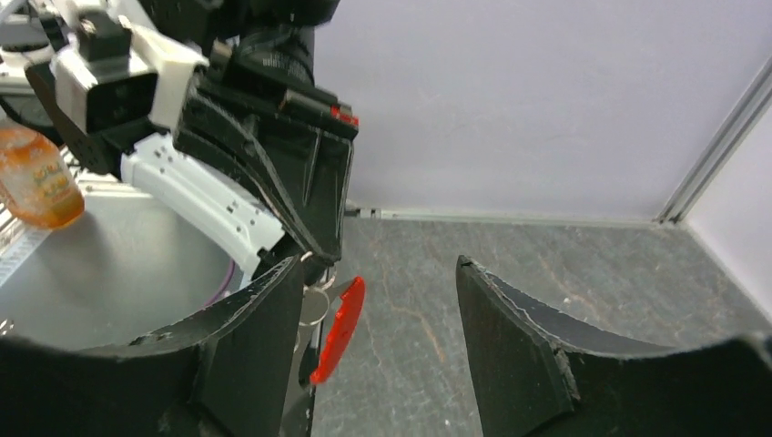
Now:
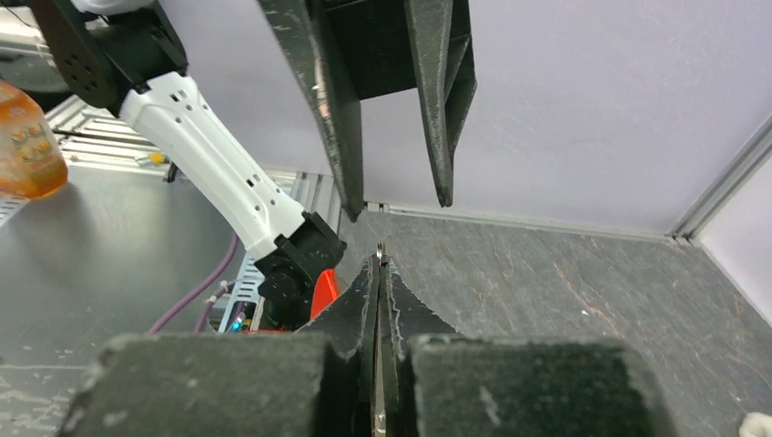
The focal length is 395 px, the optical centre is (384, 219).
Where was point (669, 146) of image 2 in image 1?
[645, 134]
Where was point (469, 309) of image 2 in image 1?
[454, 303]
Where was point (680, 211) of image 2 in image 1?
[665, 196]
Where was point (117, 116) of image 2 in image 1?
moved
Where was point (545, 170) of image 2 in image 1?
[527, 166]
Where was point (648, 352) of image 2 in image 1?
[628, 334]
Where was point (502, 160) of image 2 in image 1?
[484, 160]
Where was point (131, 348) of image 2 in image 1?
on the gripper
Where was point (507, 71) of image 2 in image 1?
[479, 77]
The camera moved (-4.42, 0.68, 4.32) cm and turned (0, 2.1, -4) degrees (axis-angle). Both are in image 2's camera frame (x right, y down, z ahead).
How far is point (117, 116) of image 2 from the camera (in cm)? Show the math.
Same point in image 1: it moved, so can't triangulate
Estimated depth ≈ 36.5 cm
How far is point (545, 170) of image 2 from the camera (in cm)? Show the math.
Same point in image 1: (527, 166)
Lens distortion: small
Without the rotation = (527, 166) rotated by (0, -2.1, 4) degrees = (514, 176)
Disparity in x = 514 − 545 = -31 px
Pixels from centre = 514 − 384 = 130 px
Depth = (focal length × move right − pixels from centre × move ahead) ÷ disparity = (395 × (-4.42) − 130 × 4.32) ÷ (-31) = (-1745.9 − 561.6) ÷ (-31) = -2307.5 ÷ (-31) = 74.4 cm
